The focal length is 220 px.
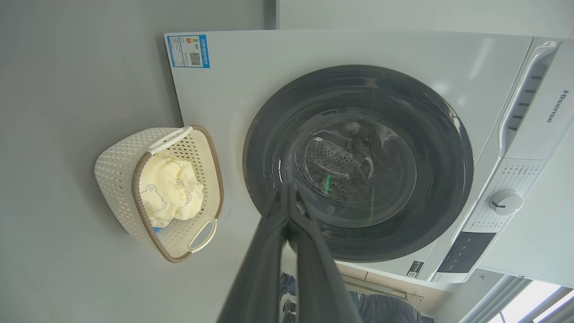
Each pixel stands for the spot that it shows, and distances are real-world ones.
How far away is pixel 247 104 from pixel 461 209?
1.639 ft

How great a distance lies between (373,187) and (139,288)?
2.120 ft

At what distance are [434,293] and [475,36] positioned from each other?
407.2 centimetres

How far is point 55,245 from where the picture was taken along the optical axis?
365 mm

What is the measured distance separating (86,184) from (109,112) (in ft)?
0.471

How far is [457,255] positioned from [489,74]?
0.438 metres

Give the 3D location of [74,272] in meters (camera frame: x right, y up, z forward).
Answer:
(-0.398, -0.221, 0.399)

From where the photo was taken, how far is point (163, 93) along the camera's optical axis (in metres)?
0.550

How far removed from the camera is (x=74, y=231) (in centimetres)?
39.5

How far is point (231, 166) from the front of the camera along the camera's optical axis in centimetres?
60.1

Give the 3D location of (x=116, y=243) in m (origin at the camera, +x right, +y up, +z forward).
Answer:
(-0.373, -0.194, 0.479)

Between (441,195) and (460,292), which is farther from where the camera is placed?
(460,292)

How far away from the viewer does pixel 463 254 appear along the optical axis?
0.534m

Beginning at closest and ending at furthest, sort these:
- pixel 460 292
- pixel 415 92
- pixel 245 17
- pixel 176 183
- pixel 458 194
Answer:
pixel 415 92, pixel 458 194, pixel 176 183, pixel 245 17, pixel 460 292

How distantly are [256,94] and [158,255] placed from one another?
1.682 feet

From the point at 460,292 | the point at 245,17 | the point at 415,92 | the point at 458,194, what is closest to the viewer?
the point at 415,92

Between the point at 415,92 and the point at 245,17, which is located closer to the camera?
the point at 415,92

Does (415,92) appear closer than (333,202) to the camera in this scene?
Yes

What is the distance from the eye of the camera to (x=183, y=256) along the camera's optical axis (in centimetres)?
49.2

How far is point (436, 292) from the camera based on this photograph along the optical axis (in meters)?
3.139

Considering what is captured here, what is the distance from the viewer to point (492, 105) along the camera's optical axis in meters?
0.370

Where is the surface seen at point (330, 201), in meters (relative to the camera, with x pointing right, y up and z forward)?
(0.121, -0.123, 0.600)

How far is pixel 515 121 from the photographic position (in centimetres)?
37.3
